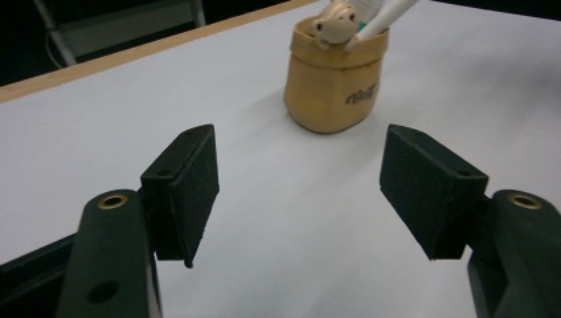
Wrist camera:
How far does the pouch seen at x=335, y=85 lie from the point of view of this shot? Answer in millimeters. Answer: 221
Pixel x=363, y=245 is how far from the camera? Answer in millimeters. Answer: 173
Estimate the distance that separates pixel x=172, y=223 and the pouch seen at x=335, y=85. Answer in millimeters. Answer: 179
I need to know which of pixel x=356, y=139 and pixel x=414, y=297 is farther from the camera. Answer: pixel x=356, y=139
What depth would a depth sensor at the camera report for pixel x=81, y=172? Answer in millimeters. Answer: 226
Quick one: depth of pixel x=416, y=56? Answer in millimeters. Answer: 364
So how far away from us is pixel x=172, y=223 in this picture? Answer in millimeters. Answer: 74
